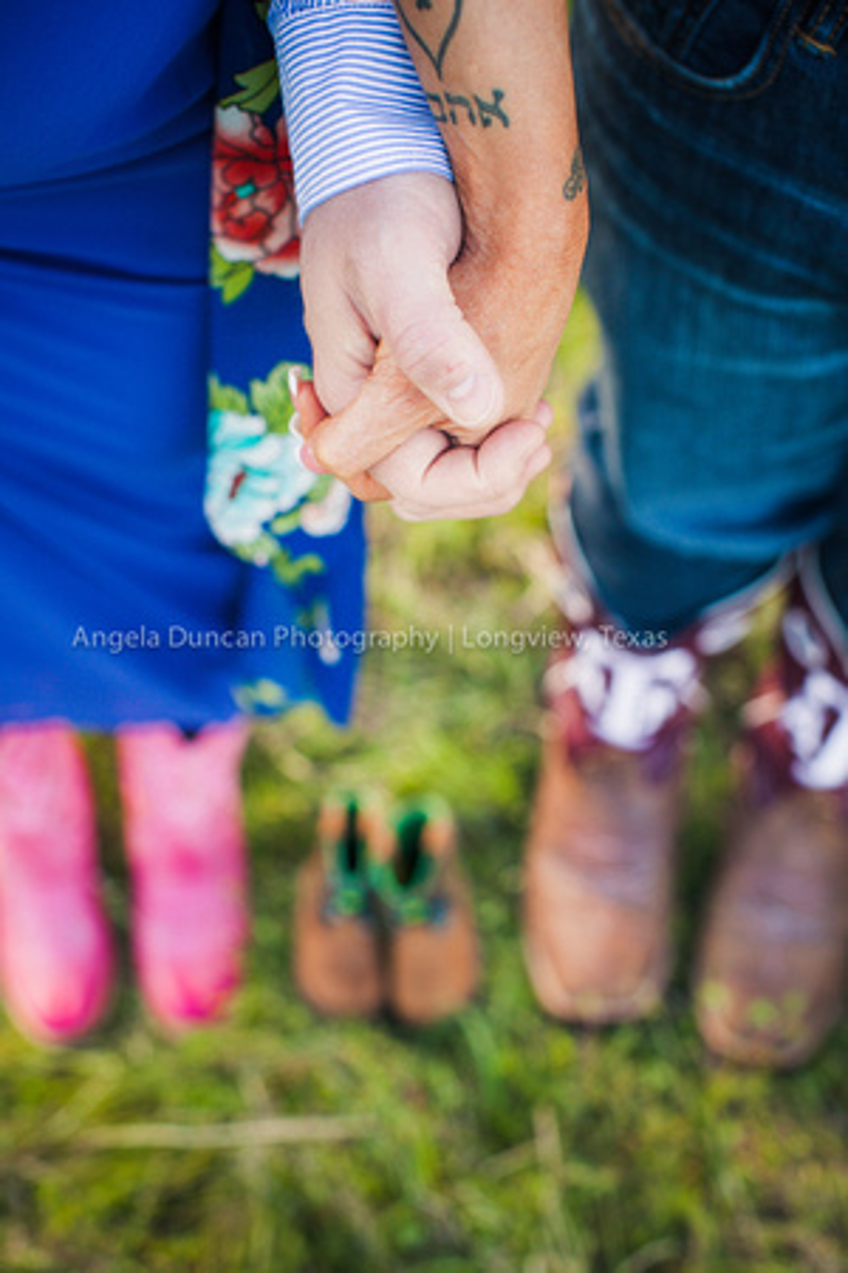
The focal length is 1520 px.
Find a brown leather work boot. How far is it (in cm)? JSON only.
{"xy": [609, 813], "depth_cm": 106.8}
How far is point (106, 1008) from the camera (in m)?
1.087
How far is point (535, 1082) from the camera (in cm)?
105.5
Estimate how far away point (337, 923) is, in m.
1.038
